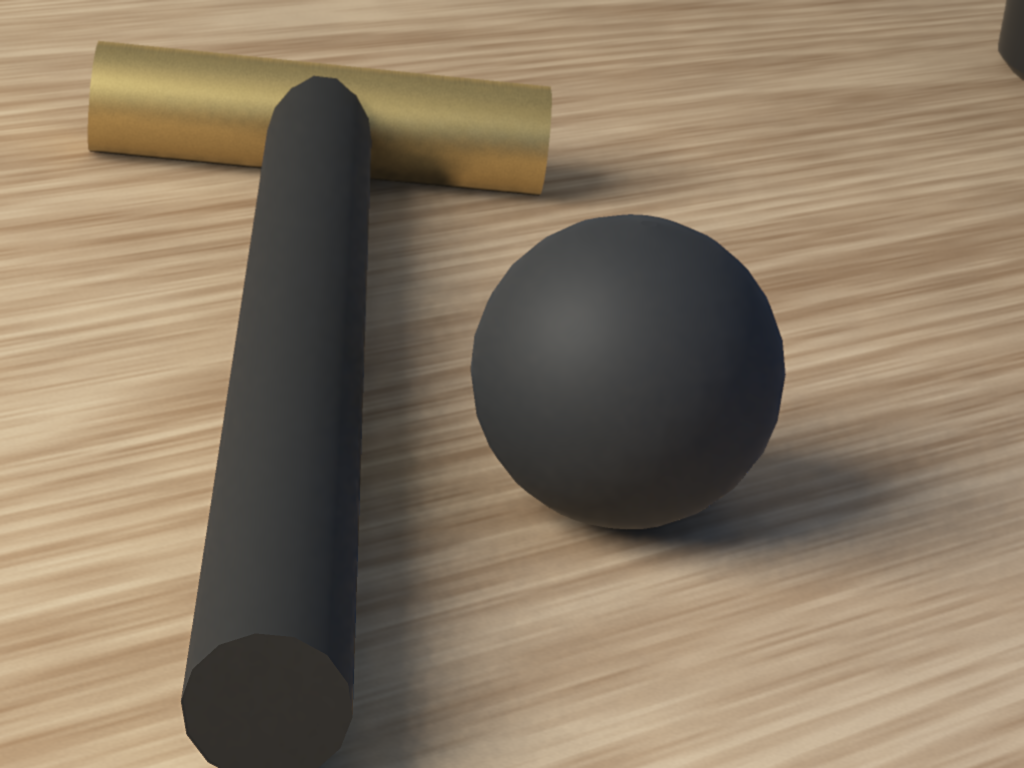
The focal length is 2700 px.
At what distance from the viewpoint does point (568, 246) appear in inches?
18.68

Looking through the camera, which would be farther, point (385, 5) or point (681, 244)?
point (385, 5)

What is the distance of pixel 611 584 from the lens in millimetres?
473

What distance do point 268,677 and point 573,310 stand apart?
0.103 metres

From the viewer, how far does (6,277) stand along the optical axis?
22.60 inches

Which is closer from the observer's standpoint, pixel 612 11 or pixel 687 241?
pixel 687 241

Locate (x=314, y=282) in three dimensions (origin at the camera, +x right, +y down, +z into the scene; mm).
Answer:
(-38, -20, 521)

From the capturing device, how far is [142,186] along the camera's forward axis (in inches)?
25.11

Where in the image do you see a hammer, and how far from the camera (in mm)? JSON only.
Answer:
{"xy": [298, 350], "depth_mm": 488}

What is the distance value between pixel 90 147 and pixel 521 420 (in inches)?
8.55

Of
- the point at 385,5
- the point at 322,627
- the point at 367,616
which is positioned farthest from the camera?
the point at 385,5

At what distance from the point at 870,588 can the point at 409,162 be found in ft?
0.688

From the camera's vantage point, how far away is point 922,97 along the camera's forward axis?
0.790 m

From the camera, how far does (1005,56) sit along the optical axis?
0.825m

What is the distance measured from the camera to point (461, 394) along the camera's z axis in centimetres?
54.4

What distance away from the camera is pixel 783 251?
648 mm

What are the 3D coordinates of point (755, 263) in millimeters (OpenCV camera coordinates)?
(57, -28, 638)

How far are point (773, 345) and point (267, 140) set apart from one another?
191mm
